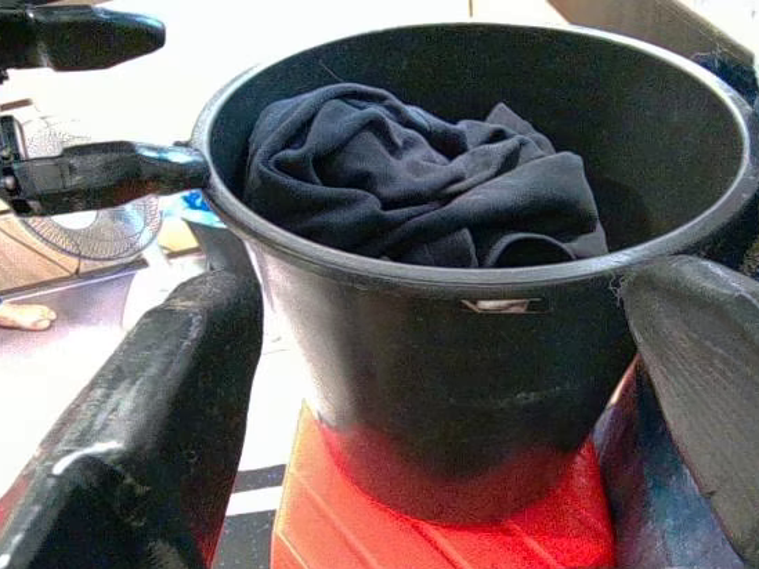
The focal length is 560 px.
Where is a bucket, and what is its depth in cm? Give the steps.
Position in the image: (458, 397)
Endpoints: (292, 334), (751, 112)
Apparent span = sqrt((751 - 292)^2 + (334 - 112)^2) = 510 px
Physical span: about 26.3 cm
Distance = focal length * physical span / apparent span = 560 * 26.3 / 510 = 28.9 cm
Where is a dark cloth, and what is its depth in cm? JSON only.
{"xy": [355, 171], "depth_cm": 31.3}
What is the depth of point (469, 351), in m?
0.24
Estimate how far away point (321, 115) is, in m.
0.31
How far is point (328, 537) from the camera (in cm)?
45.3
